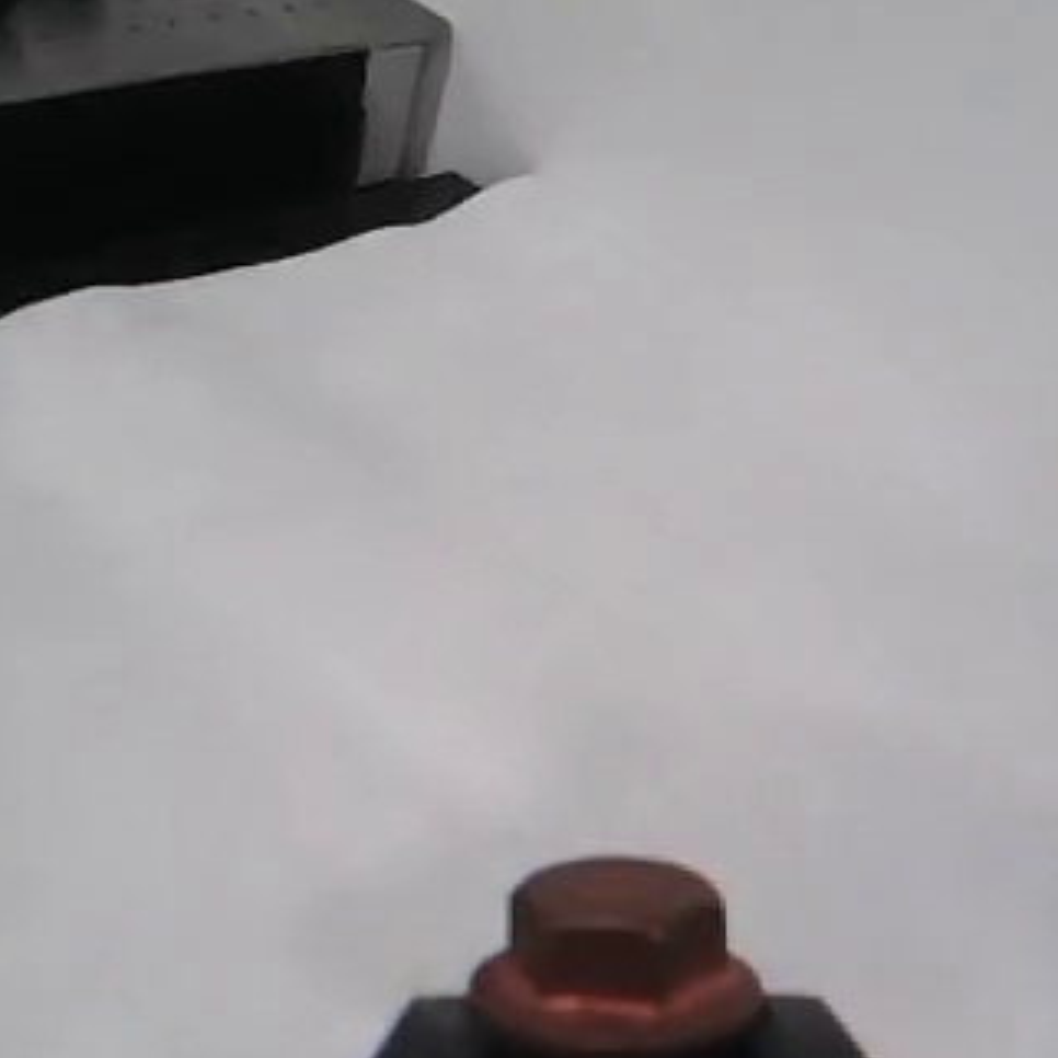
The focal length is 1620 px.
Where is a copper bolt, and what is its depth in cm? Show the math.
Location: (612, 967)
Edges: (494, 959), (734, 959)
Span in pixels = 734 - 494 = 240 px
True span ≈ 1.7 cm
Distance = focal length * true span / span in pixels = 1620 * 1.7 / 240 = 11.5 cm
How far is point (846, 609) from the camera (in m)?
0.621
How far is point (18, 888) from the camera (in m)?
0.421
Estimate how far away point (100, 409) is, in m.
0.593
